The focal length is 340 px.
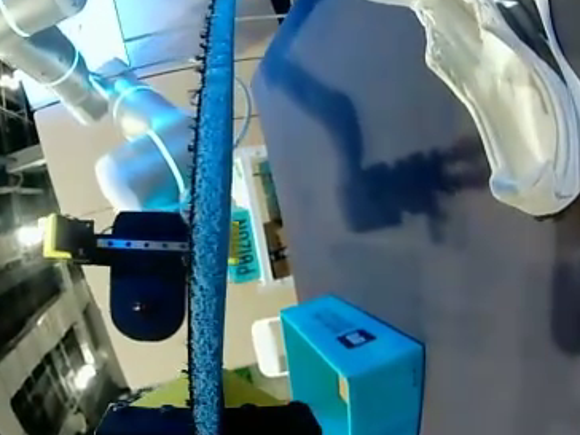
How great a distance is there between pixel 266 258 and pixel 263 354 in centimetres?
84.0

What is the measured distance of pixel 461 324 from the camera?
388mm

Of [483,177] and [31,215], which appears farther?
[31,215]

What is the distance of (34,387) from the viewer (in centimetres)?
431.9

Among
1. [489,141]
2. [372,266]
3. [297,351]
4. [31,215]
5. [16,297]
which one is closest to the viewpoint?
[489,141]

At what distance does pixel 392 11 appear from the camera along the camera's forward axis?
14.50 inches

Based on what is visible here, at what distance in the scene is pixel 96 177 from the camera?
6.343 ft

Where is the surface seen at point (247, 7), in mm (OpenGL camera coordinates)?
(-215, 1525, -2092)

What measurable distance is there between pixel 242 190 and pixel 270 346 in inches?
44.31

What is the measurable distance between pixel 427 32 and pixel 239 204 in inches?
70.24

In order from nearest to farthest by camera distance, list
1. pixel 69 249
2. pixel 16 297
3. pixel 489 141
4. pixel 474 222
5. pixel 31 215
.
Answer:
pixel 69 249, pixel 489 141, pixel 474 222, pixel 16 297, pixel 31 215

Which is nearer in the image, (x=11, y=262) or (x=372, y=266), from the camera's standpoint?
(x=372, y=266)

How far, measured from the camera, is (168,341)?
2437mm

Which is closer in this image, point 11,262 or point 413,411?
point 413,411

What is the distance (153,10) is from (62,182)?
1353 millimetres

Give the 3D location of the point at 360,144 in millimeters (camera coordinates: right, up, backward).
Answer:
(122, 122, -549)

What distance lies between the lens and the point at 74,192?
1.892 m

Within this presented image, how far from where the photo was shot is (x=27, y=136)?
5183 millimetres

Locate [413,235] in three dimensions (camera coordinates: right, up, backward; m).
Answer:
(0.181, -0.022, -0.468)

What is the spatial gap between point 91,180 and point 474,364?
2232 millimetres

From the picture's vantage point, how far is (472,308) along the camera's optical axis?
366 mm

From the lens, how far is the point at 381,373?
1.459ft

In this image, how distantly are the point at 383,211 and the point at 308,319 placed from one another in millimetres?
285
